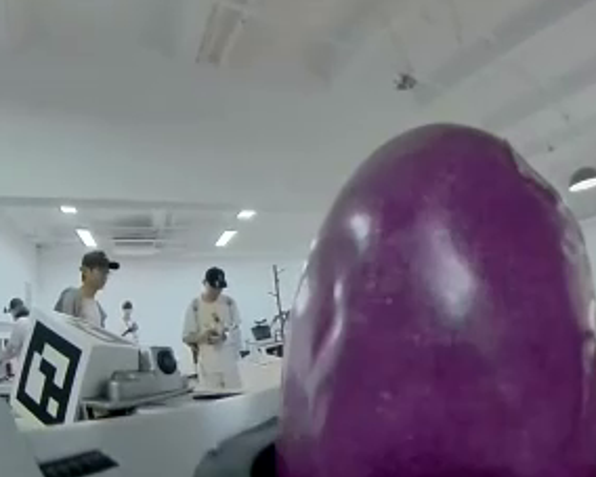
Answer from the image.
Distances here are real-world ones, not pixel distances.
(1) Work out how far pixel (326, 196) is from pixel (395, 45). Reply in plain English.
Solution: approx 1.70m
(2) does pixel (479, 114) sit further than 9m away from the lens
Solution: nope
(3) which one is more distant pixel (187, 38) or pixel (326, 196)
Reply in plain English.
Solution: Pixel (326, 196) lies farther out.
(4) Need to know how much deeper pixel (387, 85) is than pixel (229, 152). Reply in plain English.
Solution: Just about 0.54m.
